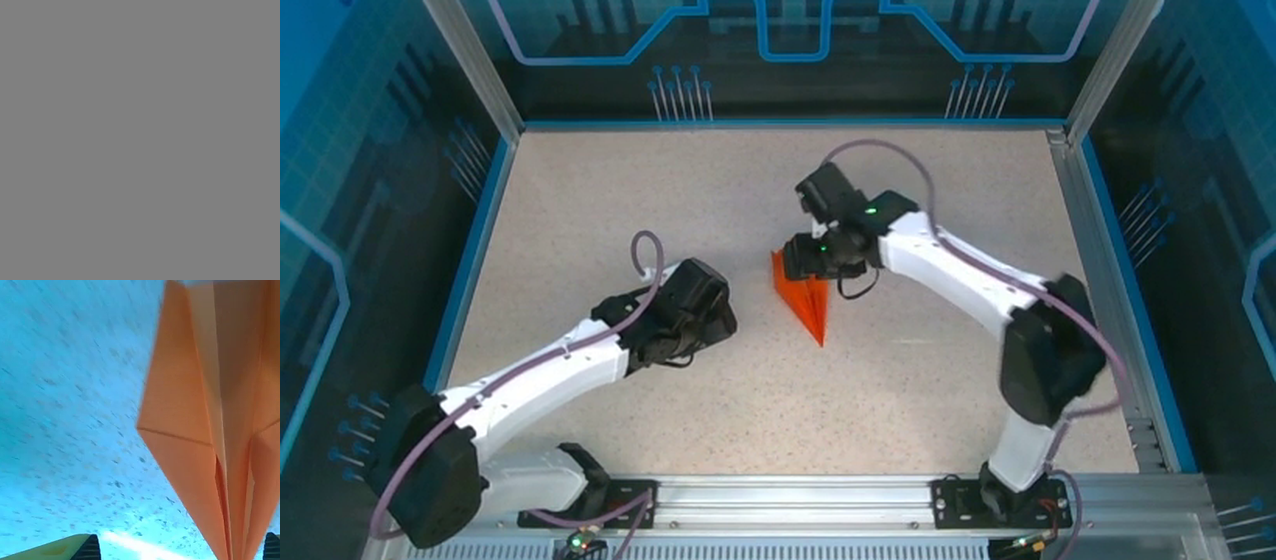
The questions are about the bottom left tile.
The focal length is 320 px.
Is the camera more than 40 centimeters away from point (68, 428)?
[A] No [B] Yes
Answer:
A
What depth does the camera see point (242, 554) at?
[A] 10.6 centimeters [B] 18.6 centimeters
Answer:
B
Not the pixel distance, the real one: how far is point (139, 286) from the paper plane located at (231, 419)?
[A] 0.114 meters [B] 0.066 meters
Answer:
A
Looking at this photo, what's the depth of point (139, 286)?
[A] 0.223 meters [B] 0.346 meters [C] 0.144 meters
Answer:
A
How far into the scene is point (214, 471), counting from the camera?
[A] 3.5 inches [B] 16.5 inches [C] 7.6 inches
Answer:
C
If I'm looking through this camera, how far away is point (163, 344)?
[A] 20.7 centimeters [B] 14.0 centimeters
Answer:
A
